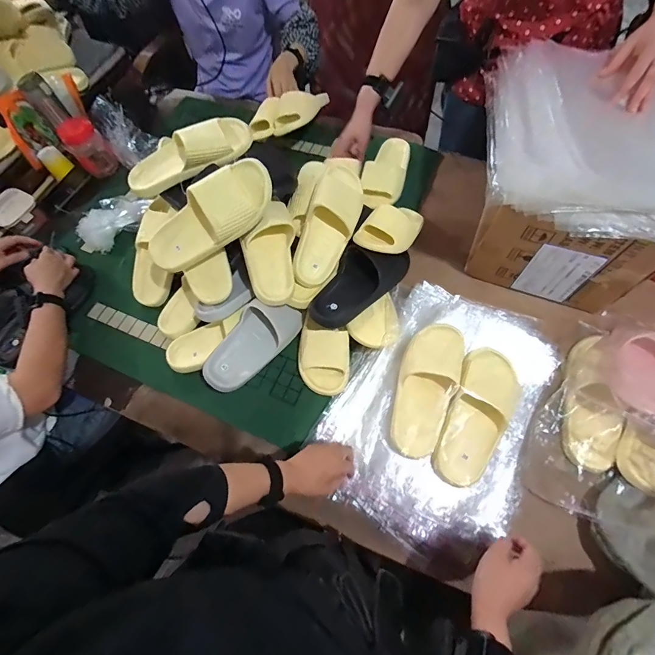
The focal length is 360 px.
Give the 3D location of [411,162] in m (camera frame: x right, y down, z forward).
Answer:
(0.215, -0.422, 0.915)

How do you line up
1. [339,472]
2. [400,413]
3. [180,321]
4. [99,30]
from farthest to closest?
[99,30]
[180,321]
[400,413]
[339,472]

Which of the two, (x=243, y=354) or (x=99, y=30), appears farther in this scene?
(x=99, y=30)

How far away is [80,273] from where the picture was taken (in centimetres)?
83.9

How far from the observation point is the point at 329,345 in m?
0.701

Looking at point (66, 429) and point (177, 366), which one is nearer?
point (177, 366)

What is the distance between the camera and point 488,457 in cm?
60.1

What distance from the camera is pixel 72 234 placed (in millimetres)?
865

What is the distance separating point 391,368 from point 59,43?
131.2 centimetres

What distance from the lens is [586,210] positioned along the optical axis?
0.550 meters

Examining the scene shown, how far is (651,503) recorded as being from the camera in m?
0.553

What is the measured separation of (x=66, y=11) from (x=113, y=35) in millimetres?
118

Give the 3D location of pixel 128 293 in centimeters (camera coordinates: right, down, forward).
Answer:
(-45.4, -7.7, 81.5)

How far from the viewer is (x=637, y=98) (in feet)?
2.019

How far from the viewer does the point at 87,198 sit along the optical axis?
38.36 inches

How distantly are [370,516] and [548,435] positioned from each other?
1.131 feet

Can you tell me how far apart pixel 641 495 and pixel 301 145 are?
1041 mm

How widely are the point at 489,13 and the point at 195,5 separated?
81.1cm

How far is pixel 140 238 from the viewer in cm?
77.2

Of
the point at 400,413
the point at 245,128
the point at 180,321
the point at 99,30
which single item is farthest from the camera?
the point at 99,30

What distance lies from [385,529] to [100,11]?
5.035 feet

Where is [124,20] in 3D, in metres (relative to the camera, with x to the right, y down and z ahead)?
(-0.611, -0.924, 1.077)

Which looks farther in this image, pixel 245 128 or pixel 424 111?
pixel 424 111
